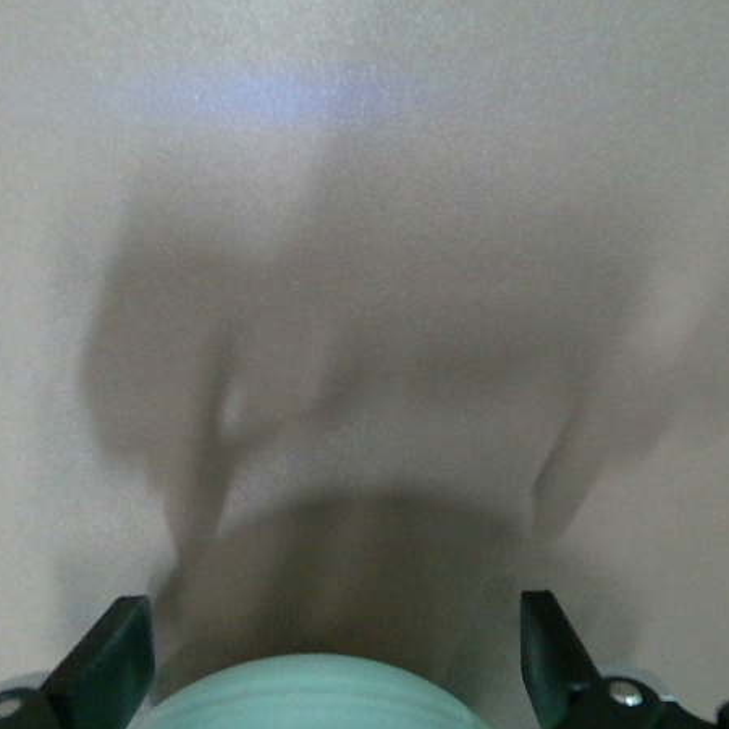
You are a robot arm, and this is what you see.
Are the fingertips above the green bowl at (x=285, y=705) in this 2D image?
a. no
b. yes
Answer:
b
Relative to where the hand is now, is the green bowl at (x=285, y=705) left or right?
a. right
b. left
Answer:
b
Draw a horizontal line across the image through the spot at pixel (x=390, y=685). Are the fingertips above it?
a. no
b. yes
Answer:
b
